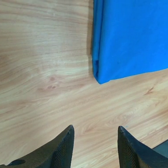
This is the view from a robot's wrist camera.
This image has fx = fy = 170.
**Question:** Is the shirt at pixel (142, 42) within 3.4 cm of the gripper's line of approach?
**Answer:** no

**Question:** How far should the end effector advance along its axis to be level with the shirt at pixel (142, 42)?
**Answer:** around 0.137 m

